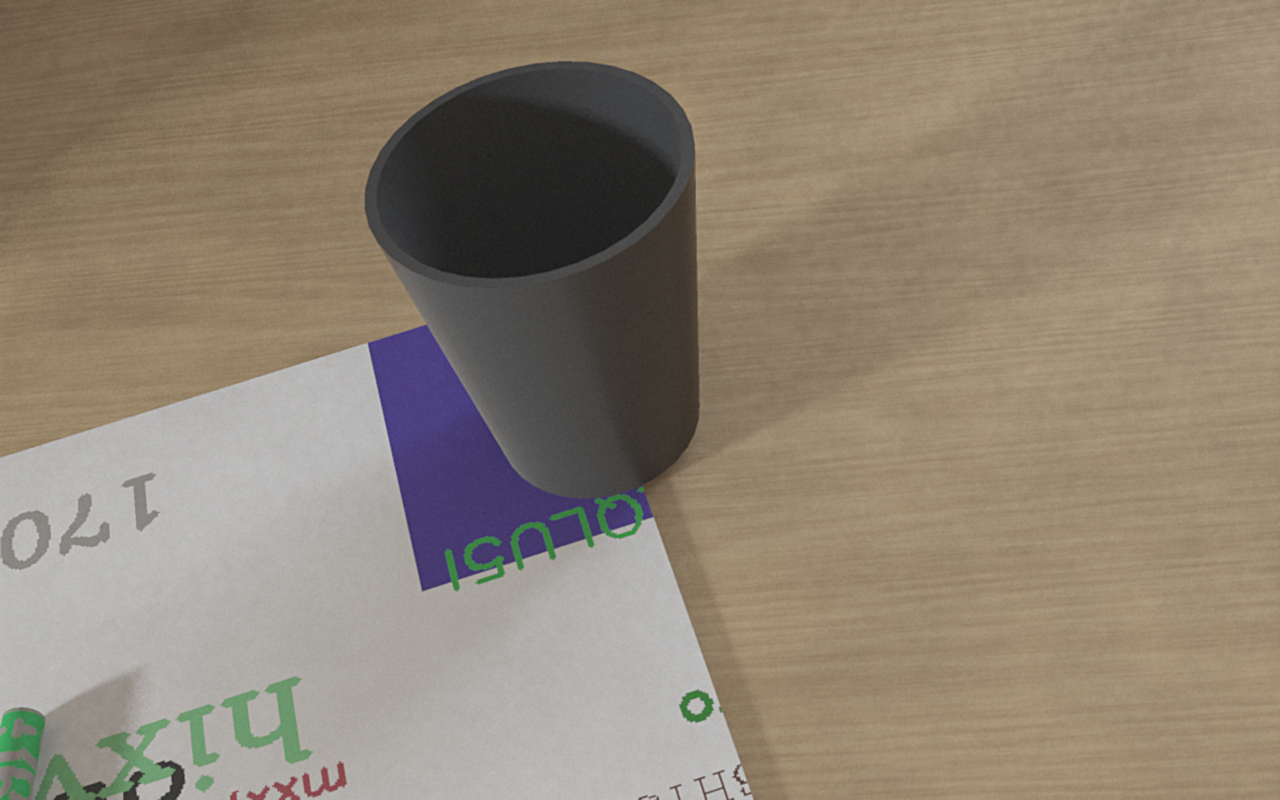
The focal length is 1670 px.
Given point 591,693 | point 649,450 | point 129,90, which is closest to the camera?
point 591,693

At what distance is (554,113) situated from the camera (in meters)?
0.428

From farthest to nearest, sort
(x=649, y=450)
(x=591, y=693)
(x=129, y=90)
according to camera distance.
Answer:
(x=129, y=90) > (x=649, y=450) > (x=591, y=693)

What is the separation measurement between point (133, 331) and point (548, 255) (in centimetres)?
15.2

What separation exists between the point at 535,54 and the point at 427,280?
0.228m

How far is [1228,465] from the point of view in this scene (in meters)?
0.421

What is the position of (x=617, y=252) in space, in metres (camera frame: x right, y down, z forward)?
(-0.005, -0.033, 0.371)

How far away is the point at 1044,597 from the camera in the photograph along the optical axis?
1.329 ft

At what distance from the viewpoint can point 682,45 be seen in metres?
0.574

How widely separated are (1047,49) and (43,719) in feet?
1.190

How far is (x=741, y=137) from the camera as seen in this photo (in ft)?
1.760

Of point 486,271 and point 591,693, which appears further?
point 486,271

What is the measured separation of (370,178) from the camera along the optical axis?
0.403m

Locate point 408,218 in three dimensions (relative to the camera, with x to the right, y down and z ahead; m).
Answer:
(-0.058, -0.045, 0.416)

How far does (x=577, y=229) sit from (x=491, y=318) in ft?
0.256

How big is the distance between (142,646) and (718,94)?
0.256 metres

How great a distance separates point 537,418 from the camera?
0.415 m

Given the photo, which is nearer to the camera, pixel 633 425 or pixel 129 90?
pixel 633 425

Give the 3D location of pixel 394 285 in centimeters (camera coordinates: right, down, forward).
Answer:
(-7.6, -3.6, 51.8)

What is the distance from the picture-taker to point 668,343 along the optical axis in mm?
410

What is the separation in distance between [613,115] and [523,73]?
25 millimetres

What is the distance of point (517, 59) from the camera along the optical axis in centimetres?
58.4
